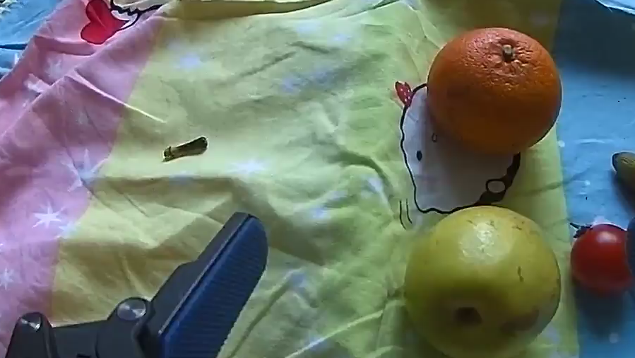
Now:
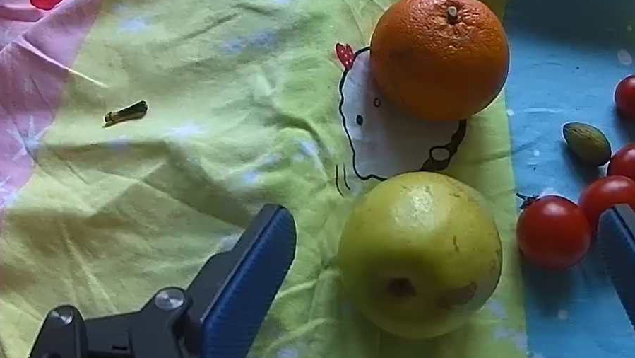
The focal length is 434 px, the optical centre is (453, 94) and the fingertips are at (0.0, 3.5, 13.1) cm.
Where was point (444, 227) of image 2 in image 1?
[509, 258]
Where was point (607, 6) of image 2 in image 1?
out of view
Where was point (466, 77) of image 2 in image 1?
[522, 112]
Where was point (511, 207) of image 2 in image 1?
[564, 236]
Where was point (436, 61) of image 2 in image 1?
[494, 99]
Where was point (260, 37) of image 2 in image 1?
[319, 75]
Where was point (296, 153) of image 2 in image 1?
[362, 189]
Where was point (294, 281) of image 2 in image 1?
[362, 312]
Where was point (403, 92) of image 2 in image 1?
[461, 128]
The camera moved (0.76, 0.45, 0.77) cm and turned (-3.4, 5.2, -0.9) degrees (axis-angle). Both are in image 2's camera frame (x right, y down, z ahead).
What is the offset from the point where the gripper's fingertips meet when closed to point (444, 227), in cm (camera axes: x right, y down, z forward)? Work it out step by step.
Match in image 1: (509, 258)
Lens distortion: too large to triangulate
Estimated depth ≈ 12.2 cm
Right of the camera ≈ -0.3 cm
Down from the camera ≈ 3.9 cm
Offset = (right, down, depth) - fingertips = (-0.3, 3.9, 12.2) - (0.0, 3.5, 13.1) = (-0.3, 0.4, -0.9) cm
Is that point where the fingertips would close? yes
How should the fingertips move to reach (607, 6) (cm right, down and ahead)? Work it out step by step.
Match in image 1: out of view, so can't triangulate
Estimated depth ≈ 28.7 cm
Right of the camera ≈ 10.8 cm
Down from the camera ≈ -6.2 cm
Offset = (right, down, depth) - fingertips = (10.8, -6.2, 28.7) - (0.0, 3.5, 13.1) = (10.8, -9.7, 15.6) cm
Is that point where the fingertips would close? no
